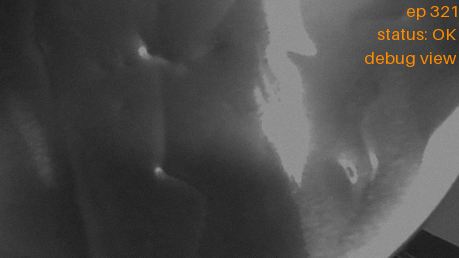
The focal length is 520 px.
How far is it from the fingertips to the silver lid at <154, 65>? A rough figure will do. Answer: 9 centimetres
